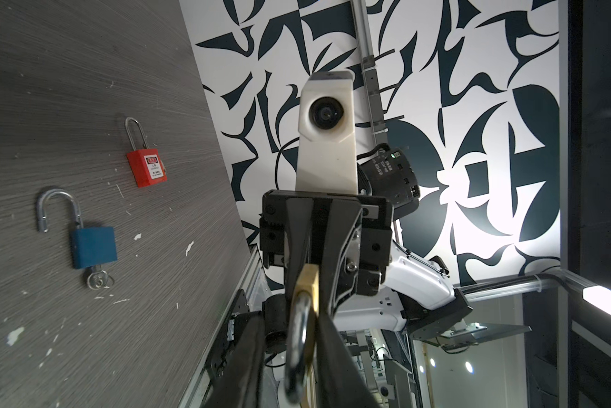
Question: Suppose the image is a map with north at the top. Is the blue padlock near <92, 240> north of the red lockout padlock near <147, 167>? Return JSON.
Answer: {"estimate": "no"}

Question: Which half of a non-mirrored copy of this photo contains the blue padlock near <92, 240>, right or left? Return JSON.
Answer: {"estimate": "left"}

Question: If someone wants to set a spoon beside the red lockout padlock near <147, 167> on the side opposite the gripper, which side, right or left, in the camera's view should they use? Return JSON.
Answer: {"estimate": "left"}

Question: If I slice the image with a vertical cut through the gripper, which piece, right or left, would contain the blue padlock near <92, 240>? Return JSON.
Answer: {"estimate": "left"}

